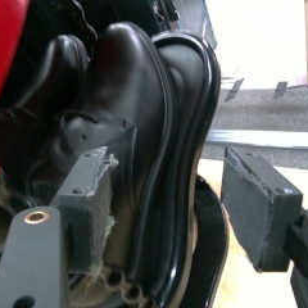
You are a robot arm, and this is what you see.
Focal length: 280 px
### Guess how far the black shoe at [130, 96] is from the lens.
The z-distance from the camera to the black shoe at [130, 96] is 26.0cm.

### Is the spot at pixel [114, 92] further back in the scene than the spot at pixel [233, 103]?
No

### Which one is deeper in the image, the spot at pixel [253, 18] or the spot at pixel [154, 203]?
Of the pair the spot at pixel [154, 203] and the spot at pixel [253, 18], the one farther out is the spot at pixel [253, 18].

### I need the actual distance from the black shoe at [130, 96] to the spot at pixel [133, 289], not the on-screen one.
Between the black shoe at [130, 96] and the spot at pixel [133, 289], the distance is 16.6cm.

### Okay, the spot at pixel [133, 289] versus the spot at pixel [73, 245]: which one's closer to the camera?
In the depth comparison of the spot at pixel [133, 289] and the spot at pixel [73, 245], the closer one is the spot at pixel [73, 245].

